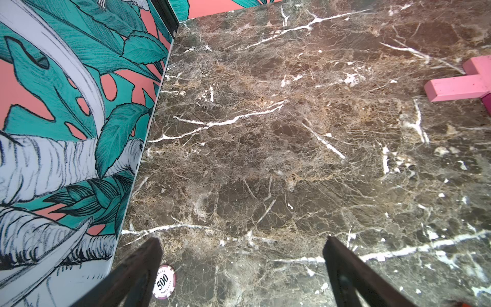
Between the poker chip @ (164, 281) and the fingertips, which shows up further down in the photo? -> the poker chip @ (164, 281)
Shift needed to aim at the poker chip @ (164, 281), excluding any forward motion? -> 0.114 meters left; 0.190 meters down
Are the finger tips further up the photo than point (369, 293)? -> yes
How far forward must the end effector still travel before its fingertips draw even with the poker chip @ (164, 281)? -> 0.081 meters
